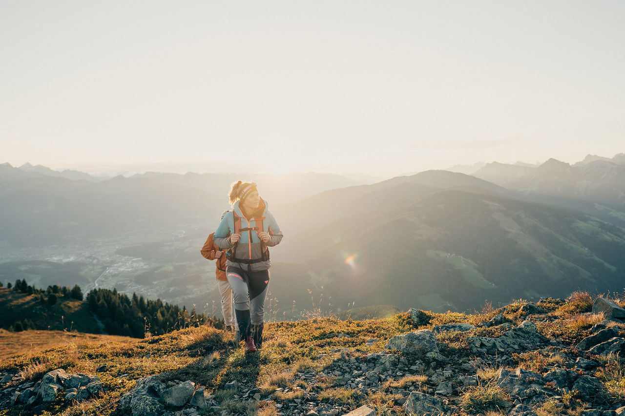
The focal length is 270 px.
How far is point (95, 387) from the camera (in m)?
5.57
